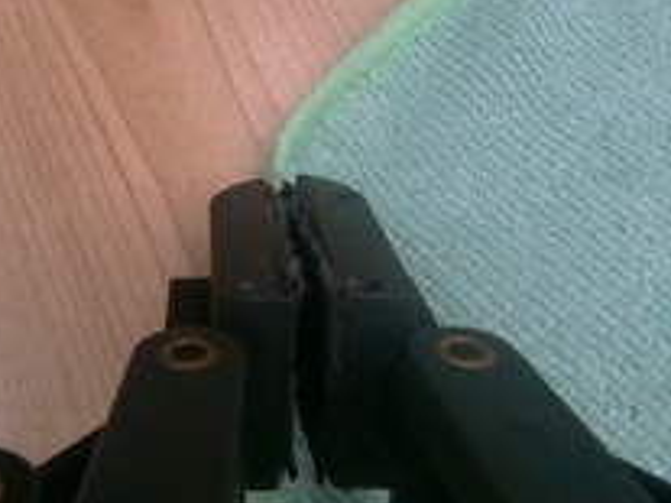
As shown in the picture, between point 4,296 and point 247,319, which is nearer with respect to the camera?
point 247,319

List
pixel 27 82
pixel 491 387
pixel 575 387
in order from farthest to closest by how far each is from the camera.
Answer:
pixel 27 82 > pixel 575 387 > pixel 491 387

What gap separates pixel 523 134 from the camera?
5.06 inches

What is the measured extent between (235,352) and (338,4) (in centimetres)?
8.5

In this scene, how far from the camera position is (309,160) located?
0.350 feet

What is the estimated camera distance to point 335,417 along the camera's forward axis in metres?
0.080

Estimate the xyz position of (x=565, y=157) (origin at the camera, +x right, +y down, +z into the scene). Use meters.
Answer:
(0.039, -0.016, 0.128)

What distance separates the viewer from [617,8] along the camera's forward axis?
13.9 centimetres

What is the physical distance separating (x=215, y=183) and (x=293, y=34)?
0.110 feet

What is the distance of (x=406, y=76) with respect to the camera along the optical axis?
0.427ft

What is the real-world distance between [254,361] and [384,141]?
0.051 meters

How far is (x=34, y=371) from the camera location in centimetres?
10.6

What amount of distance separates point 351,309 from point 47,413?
0.057m

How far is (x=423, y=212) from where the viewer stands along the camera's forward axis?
4.66 inches

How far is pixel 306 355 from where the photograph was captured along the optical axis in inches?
3.38

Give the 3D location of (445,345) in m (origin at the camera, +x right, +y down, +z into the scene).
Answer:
(0.011, 0.009, 0.075)

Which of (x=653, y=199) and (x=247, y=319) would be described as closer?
(x=247, y=319)
